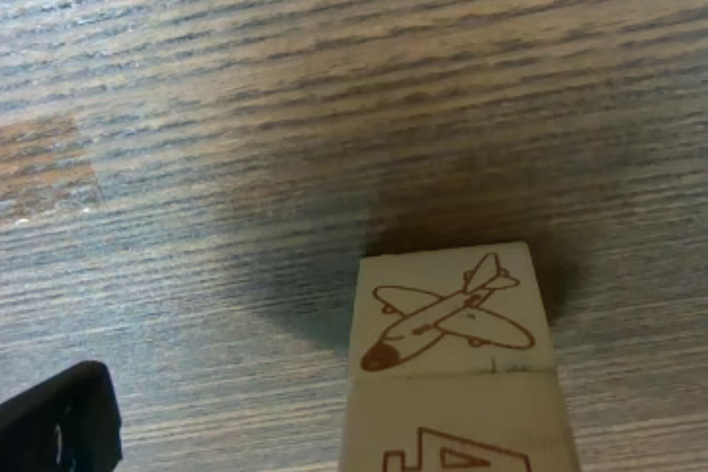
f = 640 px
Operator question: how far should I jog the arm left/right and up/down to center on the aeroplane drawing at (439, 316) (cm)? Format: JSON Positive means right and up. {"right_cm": 0.2, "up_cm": 0.8}
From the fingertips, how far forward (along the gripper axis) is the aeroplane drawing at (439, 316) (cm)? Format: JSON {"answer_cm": 0.9}
